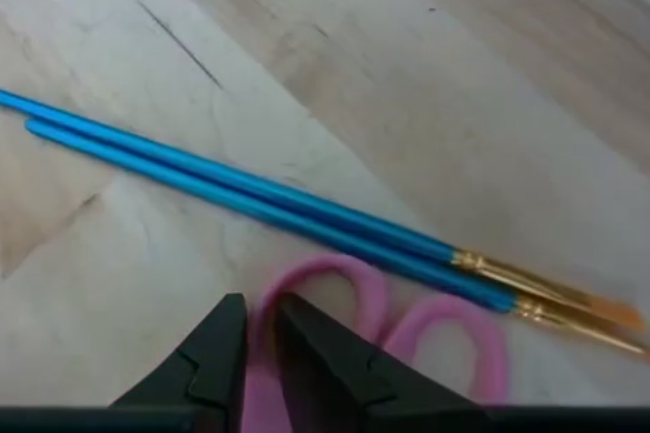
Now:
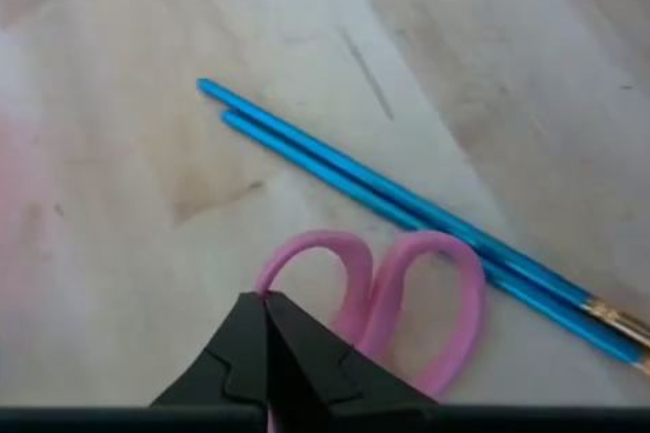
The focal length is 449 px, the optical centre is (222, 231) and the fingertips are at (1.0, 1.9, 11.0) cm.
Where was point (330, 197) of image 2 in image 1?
[176, 194]
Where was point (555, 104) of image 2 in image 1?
[375, 38]
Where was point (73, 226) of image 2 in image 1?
out of view
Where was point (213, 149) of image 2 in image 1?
[24, 170]
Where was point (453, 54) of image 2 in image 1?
[263, 6]
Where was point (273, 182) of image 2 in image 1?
[109, 192]
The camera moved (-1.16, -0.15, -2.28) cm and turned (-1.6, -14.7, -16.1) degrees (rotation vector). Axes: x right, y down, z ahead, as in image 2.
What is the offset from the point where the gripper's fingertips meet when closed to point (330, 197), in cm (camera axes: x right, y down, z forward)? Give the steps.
Match in image 1: (176, 194)
Lens distortion: small
With the camera's turn undone = (176, 194) rotated by (1.6, 14.7, 16.1) degrees = (305, 186)
Shift in x = 305 - 330 = -25 px
Pixels from centre = 305 - 222 = 83 px
Depth = (focal length × move right - pixels from centre × move ahead) / shift = (449 × (-1.16) - 83 × (-2.28)) / (-25) = (-520.84 - (-189.24)) / (-25) = -331.6 / (-25) = 13.3 cm
Right of the camera = (x - centre x) × depth / focal length = (330 - 222) × 13.3 / 449 = 3.2 cm
Down from the camera = (y - centre y) × depth / focal length = (197 - 231) × 13.3 / 449 = -1.0 cm
From the fingertips = (right, down, depth) - fingertips = (3.2, -1.0, 13.3) - (1.0, 1.9, 11.0) = (2.2, -2.9, 2.3) cm
Would the fingertips close on that exact spot? no
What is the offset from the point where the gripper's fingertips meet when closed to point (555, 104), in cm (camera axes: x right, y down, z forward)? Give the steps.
Match in image 1: (375, 38)
Lens distortion: small
With the camera's turn undone = (375, 38) rotated by (1.6, 14.7, 16.1) degrees = (582, 68)
Shift in y = 68 - 104 = -36 px
Pixels from centre = 68 - 231 = -163 px
Depth = (focal length × move down - pixels from centre × move ahead) / shift = (449 × (-0.15) - (-163) × (-2.28)) / (-36) = (-67.35 - 371.64) / (-36) = -438.99 / (-36) = 12.2 cm
Right of the camera ≈ 9.2 cm
Down from the camera ≈ -3.5 cm
From the fingertips = (right, down, depth) - fingertips = (9.2, -3.5, 12.2) - (1.0, 1.9, 11.0) = (8.2, -5.4, 1.2) cm
Would the fingertips close on that exact spot? no
